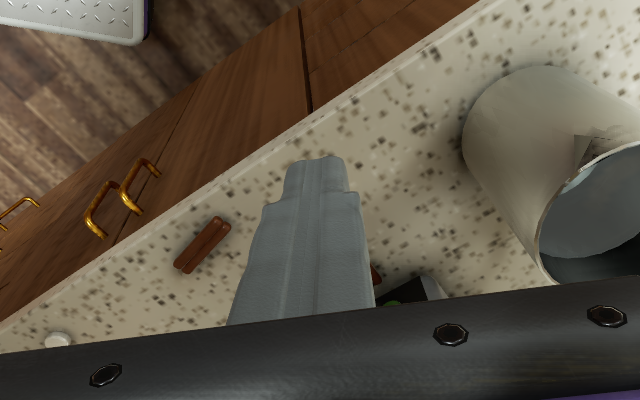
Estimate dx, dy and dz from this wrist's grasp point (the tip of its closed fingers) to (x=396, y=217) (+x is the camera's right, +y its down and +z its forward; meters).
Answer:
(0.076, 0.022, 0.299)

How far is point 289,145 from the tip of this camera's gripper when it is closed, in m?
0.258

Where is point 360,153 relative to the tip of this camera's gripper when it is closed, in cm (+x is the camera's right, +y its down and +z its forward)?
(3.7, -3.8, 26.0)

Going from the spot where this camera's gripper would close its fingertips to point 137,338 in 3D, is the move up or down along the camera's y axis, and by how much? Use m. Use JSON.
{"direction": "down", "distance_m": 0.027}

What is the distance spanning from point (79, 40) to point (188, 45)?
26.5cm

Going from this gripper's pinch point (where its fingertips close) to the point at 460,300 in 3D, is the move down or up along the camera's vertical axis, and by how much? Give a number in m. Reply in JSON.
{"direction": "down", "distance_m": 0.020}

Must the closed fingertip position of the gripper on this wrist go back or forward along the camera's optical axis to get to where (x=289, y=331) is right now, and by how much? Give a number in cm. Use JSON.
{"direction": "back", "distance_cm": 11.2}

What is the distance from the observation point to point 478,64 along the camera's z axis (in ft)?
1.344

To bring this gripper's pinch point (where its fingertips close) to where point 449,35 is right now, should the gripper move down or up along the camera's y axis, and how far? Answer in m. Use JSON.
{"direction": "up", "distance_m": 0.130}

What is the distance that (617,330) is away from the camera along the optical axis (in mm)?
62

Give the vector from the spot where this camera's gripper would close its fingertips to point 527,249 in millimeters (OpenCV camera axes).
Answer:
(141, 39, 144)

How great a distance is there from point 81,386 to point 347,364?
1.53 inches

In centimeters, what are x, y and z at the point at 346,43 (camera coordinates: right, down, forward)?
(3.4, -20.2, 62.4)

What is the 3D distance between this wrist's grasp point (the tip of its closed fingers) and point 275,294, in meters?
0.088

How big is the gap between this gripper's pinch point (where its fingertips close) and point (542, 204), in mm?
177

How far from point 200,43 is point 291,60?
58.3cm

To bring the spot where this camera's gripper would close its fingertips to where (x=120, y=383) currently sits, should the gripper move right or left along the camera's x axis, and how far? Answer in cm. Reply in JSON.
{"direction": "left", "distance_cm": 2.9}

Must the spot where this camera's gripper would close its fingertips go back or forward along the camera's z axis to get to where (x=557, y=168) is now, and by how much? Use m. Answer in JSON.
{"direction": "forward", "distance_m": 0.111}

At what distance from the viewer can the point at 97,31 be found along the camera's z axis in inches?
39.79

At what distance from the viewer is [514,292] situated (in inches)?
2.87
